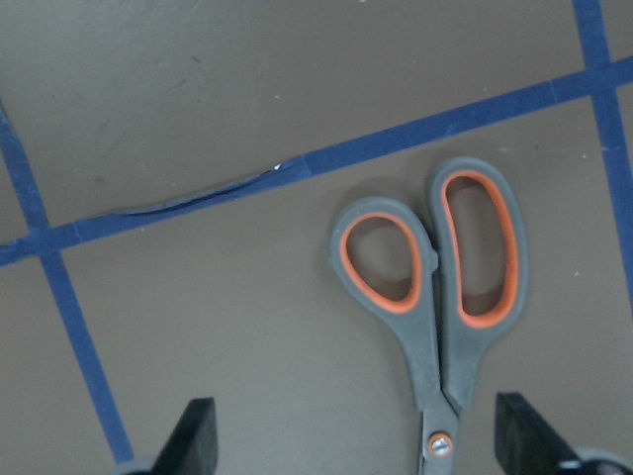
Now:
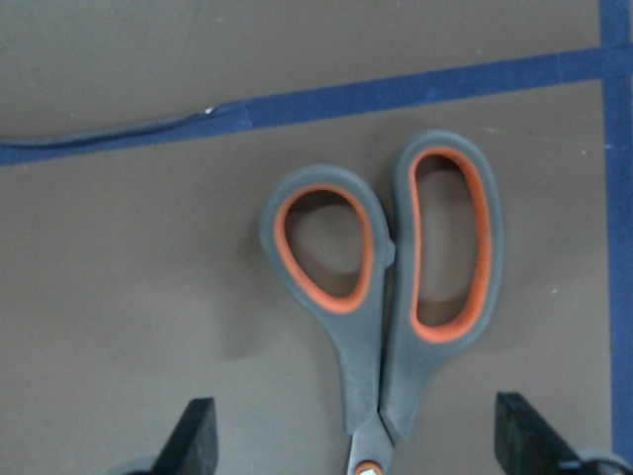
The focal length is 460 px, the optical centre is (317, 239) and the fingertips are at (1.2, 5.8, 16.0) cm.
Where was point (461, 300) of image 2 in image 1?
[498, 290]
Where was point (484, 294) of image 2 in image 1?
[516, 284]
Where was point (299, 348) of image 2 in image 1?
[370, 345]
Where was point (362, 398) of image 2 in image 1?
[427, 380]
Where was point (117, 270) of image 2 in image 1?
[220, 299]
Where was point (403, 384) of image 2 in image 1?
[458, 365]
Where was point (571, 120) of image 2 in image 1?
[569, 132]
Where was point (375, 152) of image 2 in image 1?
[411, 181]
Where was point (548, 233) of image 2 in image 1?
[563, 227]
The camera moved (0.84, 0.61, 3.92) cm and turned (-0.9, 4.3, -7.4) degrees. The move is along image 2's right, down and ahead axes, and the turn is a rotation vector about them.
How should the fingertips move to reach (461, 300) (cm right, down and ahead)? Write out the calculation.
Same point in image 1: (498, 290)
Lens distortion: small
Without the rotation = (498, 290) rotated by (0.9, -4.3, 7.4) degrees = (452, 302)
Shift in x = 452 - 461 = -9 px, too small to triangulate
Depth by eye ~ 16.1 cm
Right of the camera = (x - centre x) * depth / focal length = (461 - 317) * 16.1 / 460 = 5.0 cm
Down from the camera = (y - centre y) * depth / focal length = (300 - 239) * 16.1 / 460 = 2.1 cm
Offset = (right, down, depth) - fingertips = (5.0, 2.1, 16.1) - (1.2, 5.8, 16.0) = (3.8, -3.7, 0.1) cm
Would the fingertips close on that exact spot? no
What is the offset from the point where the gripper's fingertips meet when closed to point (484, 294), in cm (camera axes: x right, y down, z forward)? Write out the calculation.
Same point in image 1: (516, 284)
Lens distortion: small, but the parallax is too slight for a reliable depth
Depth by eye ~ 15.8 cm
Right of the camera = (x - centre x) * depth / focal length = (484 - 317) * 15.8 / 460 = 5.7 cm
Down from the camera = (y - centre y) * depth / focal length = (294 - 239) * 15.8 / 460 = 1.9 cm
Offset = (right, down, depth) - fingertips = (5.7, 1.9, 15.8) - (1.2, 5.8, 16.0) = (4.5, -3.9, -0.2) cm
Would the fingertips close on that exact spot? no
